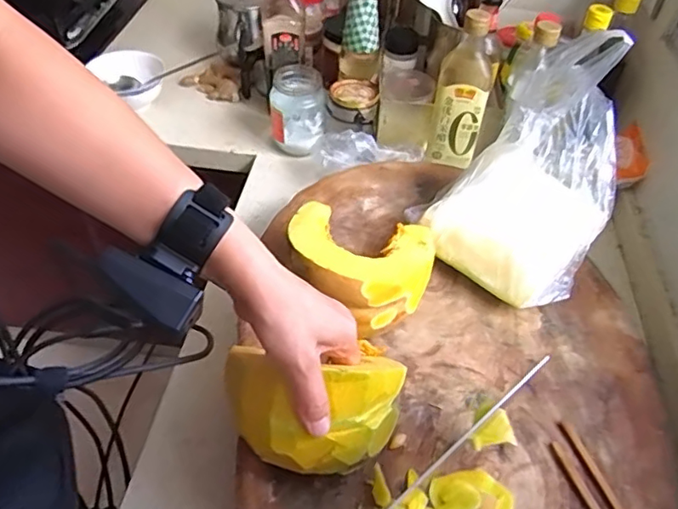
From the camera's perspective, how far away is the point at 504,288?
0.562 m

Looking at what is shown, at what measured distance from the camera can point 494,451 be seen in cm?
47.0

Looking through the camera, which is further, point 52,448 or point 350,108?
point 350,108

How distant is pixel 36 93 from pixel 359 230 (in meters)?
0.370

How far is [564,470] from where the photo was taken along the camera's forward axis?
0.461 m

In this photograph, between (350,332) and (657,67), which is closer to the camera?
(350,332)

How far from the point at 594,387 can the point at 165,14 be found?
116.3cm

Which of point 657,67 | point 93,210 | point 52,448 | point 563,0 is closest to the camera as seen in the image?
point 93,210

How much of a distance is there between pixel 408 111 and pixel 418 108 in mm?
22

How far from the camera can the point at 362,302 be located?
48.9 cm

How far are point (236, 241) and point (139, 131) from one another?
91 millimetres

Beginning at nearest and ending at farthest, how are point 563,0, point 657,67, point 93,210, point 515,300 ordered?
1. point 93,210
2. point 515,300
3. point 657,67
4. point 563,0

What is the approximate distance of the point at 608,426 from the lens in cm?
49.0

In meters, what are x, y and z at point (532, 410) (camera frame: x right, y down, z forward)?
(0.176, 0.141, 0.498)

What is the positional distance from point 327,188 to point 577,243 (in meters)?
0.297

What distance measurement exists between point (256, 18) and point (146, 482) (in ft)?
2.495

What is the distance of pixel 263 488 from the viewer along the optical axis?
17.43 inches

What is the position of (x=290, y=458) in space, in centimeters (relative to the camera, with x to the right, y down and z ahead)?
(-3.4, 14.7, 40.9)

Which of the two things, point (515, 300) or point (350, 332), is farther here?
point (515, 300)

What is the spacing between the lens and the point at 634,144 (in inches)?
30.47

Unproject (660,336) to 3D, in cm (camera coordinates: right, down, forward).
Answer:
(38.5, 9.8, 64.6)

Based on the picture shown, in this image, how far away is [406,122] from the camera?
904mm

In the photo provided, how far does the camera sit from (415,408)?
497 mm
